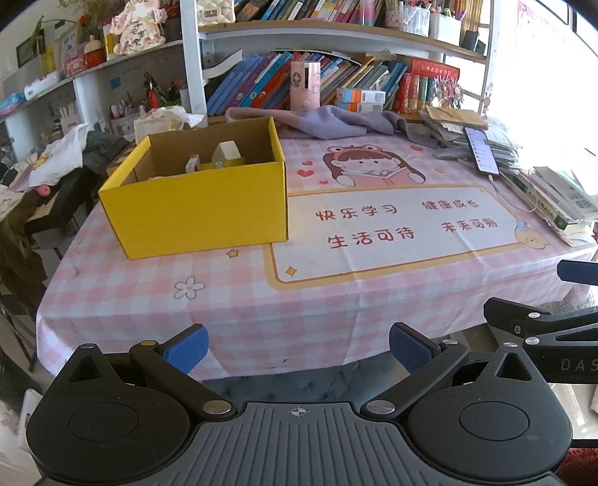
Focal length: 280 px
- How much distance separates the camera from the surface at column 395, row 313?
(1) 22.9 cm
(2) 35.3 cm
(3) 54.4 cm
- 2
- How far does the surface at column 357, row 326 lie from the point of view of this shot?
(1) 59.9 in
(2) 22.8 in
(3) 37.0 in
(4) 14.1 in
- 4
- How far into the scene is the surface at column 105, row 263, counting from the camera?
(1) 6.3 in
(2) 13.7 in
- 2
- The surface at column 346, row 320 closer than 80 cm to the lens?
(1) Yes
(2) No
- 1
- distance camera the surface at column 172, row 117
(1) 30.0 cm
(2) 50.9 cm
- 2
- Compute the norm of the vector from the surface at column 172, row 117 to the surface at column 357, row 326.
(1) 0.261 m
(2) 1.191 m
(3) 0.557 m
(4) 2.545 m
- 3
